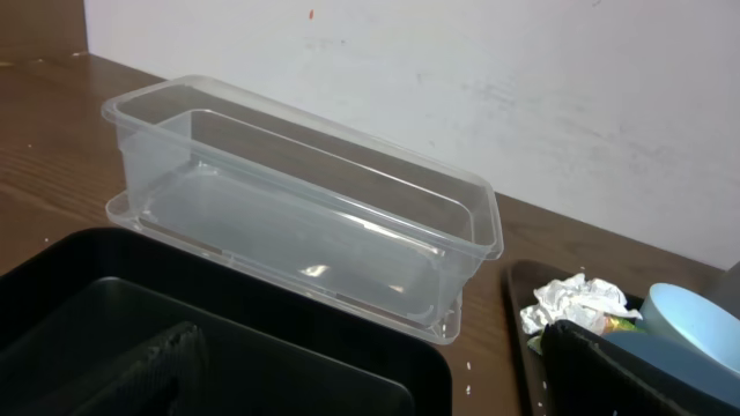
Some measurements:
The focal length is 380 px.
Query: Where would you grab the pale blue bowl seen at (682, 318), its right or left side, to pull it in toward the middle of the image?
Result: left
Query: After a quarter turn to the right, which edge would the pale blue bowl seen at (682, 318) be closer to, the bottom or top?
Result: bottom
